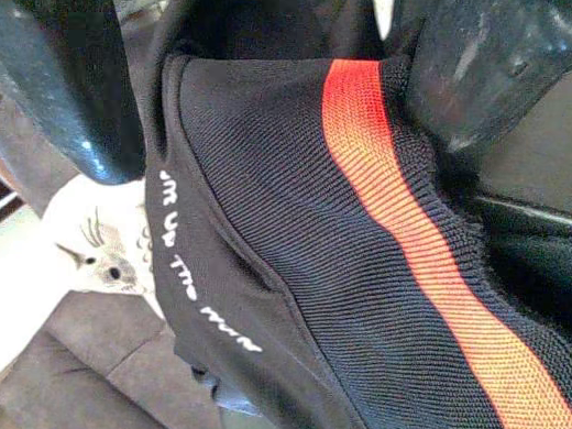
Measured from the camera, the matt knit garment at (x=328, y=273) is 10.4 centimeters away.
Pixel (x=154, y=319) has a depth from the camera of 86.5 centimeters.
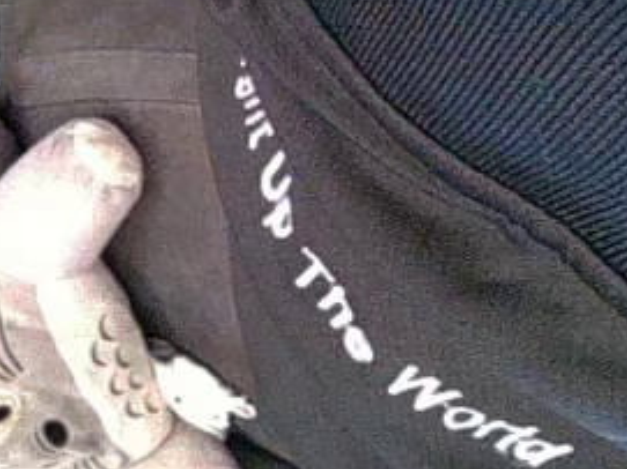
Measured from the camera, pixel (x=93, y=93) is 62.9 centimeters away.
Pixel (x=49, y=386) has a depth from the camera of 67.4 centimeters.
